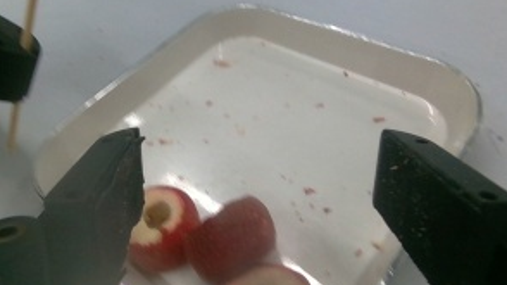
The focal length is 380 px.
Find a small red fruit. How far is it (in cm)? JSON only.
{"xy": [168, 220], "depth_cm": 13.3}
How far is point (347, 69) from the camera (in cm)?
18.7
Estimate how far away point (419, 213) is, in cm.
7.8
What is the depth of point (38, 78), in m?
0.24
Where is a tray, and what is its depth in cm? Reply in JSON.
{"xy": [262, 99], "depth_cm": 18.6}
